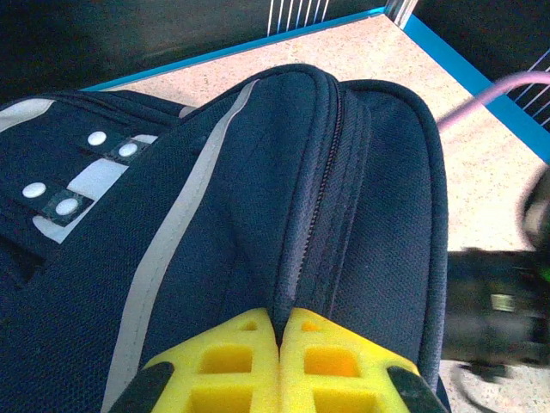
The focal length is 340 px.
From where the picture was taken, the surface at [153, 44] is about 432 millimetres away.
From where the picture was taken, the backpack fabric at [292, 259] is about 88 millimetres away.
From where the picture was taken, the surface at [178, 240] is about 131 millimetres away.
From where the picture was taken, the surface at [278, 56] is about 496 millimetres away.
From where the picture was taken, the surface at [437, 291] is about 92 millimetres away.
From where the picture was taken, the surface at [428, 210] is about 102 millimetres away.
